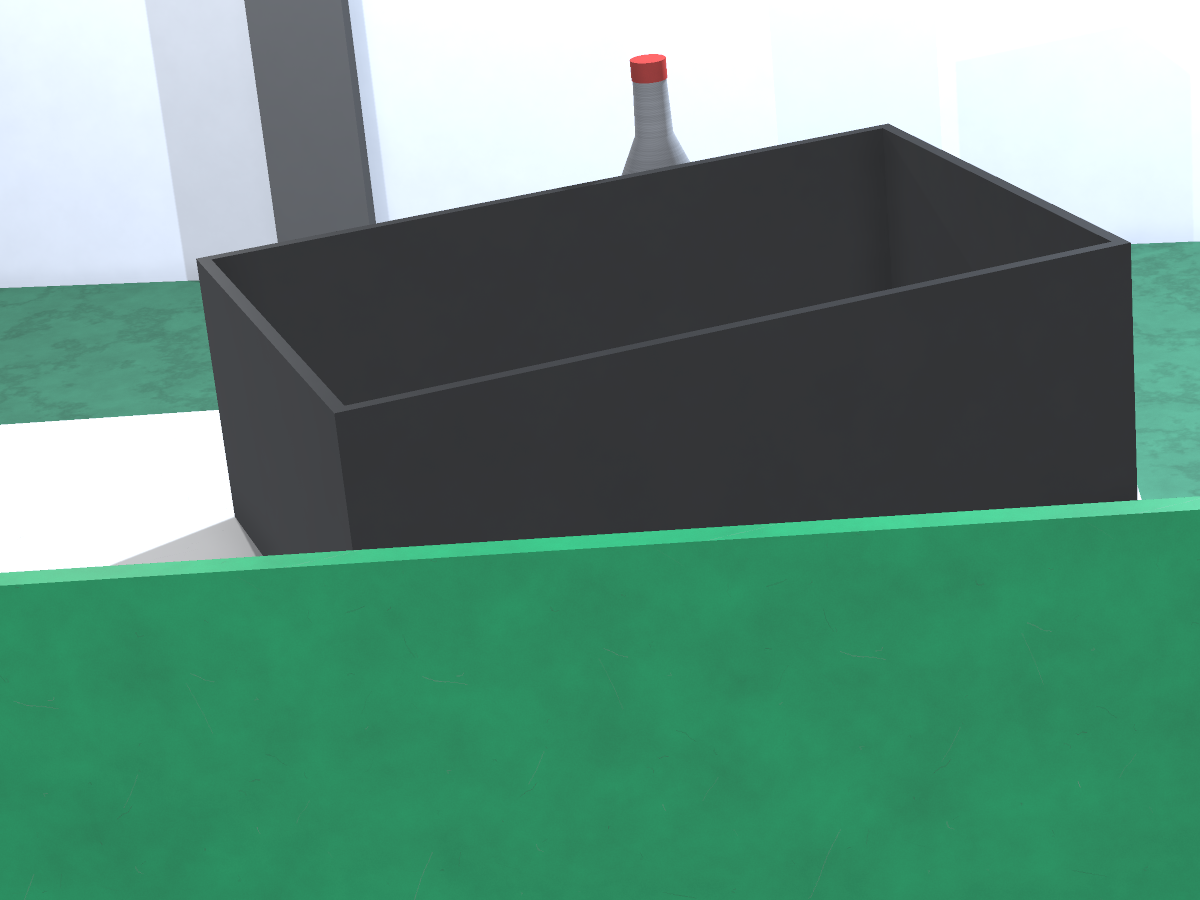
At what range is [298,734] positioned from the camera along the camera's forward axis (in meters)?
1.810

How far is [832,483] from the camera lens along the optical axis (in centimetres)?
208.2

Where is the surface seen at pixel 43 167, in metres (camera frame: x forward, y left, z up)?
(4.937, 0.942, 0.478)

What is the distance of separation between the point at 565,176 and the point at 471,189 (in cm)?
16.1

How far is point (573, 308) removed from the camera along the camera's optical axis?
2.400 metres

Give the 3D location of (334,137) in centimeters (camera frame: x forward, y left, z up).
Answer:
(475.6, 43.3, 51.0)

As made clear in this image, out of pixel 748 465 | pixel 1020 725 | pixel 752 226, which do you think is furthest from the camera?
pixel 752 226

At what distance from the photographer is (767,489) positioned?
2.065 metres

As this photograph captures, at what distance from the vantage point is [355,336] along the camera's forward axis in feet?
7.675

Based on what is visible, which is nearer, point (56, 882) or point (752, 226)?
point (56, 882)

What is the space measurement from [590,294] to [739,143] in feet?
7.775

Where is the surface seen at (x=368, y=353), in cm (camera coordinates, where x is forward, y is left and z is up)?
(234.8, 18.6, 7.8)

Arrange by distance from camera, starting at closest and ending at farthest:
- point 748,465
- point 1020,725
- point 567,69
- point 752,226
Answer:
1. point 1020,725
2. point 748,465
3. point 752,226
4. point 567,69

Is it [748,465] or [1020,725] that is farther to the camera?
[748,465]

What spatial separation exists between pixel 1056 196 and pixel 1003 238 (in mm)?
2452

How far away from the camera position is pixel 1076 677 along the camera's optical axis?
1768 mm

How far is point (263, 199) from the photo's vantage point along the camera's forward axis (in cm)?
489.6

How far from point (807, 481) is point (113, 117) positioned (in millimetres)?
3025

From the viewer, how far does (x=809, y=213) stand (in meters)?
2.449

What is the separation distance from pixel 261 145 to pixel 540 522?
2952 millimetres

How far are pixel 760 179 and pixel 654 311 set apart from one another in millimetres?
140

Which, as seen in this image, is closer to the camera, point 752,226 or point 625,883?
point 625,883

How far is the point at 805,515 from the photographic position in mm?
2082
